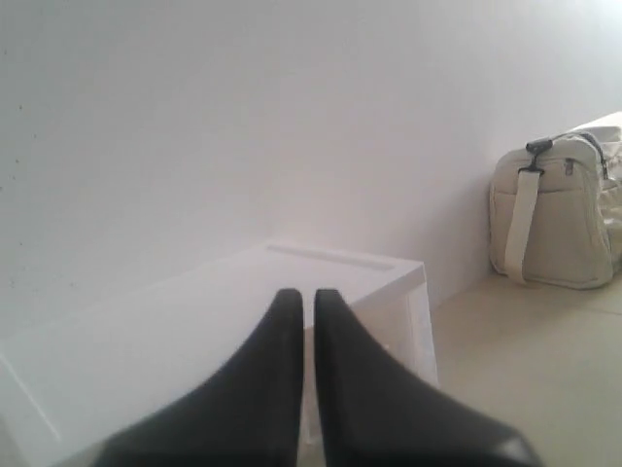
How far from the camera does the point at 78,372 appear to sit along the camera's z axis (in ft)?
1.251

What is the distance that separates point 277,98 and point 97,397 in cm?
41.8

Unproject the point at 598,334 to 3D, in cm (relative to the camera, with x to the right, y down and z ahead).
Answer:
(45.0, 19.0, 75.3)

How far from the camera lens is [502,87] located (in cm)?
101.8

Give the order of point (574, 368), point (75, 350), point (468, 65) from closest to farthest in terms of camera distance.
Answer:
point (75, 350)
point (574, 368)
point (468, 65)

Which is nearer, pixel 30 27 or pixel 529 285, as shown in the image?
pixel 30 27

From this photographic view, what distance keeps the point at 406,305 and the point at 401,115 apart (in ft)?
1.392

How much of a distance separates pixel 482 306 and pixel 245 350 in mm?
919

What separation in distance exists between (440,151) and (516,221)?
0.826 ft

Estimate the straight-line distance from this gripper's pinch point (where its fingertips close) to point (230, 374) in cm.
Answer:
4.7

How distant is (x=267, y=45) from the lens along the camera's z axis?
615 mm

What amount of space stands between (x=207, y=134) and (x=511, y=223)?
0.715 metres

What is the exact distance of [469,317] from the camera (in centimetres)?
88.6

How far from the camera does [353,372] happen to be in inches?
2.97

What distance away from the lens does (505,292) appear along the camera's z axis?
969 mm

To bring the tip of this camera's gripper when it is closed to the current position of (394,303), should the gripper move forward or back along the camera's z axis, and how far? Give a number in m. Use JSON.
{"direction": "forward", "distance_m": 0.337}

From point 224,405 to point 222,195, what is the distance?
52.5 cm

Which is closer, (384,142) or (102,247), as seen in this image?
(102,247)

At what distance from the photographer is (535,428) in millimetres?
569

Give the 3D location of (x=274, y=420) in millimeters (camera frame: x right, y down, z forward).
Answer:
(-4, 26, 60)

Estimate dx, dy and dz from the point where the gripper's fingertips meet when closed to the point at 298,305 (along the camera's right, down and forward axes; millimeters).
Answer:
(-4, -11, -15)

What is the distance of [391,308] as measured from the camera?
456 mm

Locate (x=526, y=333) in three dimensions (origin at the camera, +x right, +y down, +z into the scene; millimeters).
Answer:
(358, 200, 797)

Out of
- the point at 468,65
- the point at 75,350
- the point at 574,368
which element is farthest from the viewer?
the point at 468,65

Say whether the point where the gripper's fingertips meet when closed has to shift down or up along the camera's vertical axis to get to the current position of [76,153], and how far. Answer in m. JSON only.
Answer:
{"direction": "up", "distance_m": 0.089}

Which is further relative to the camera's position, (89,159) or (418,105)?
(418,105)

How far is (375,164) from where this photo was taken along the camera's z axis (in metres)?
0.772
